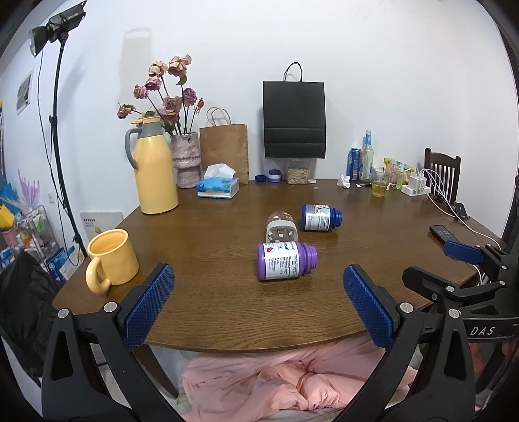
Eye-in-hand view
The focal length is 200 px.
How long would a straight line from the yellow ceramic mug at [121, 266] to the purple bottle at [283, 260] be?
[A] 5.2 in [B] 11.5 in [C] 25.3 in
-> B
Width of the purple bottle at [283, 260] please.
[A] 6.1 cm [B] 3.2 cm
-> A
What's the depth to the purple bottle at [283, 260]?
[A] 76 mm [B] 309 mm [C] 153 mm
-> B
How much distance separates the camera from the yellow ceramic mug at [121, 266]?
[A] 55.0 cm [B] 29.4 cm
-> B
